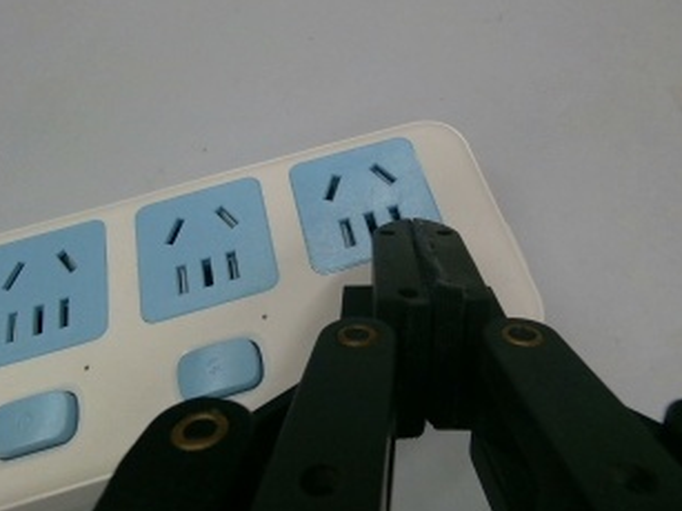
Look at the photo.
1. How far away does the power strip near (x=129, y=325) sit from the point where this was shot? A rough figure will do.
12 centimeters
